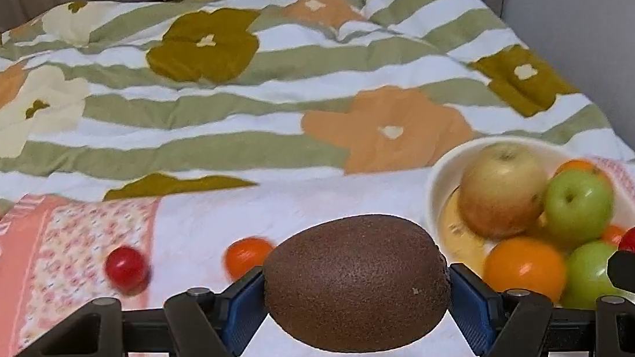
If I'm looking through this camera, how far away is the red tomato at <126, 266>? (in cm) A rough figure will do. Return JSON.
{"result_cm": 26}
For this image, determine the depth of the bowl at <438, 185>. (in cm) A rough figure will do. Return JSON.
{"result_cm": 34}
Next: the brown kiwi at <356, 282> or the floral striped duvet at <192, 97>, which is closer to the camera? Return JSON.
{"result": "brown kiwi"}
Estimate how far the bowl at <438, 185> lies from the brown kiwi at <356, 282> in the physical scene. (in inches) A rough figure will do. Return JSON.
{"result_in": 9}
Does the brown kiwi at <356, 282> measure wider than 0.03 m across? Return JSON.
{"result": true}
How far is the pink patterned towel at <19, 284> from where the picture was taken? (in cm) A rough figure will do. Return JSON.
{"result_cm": 26}
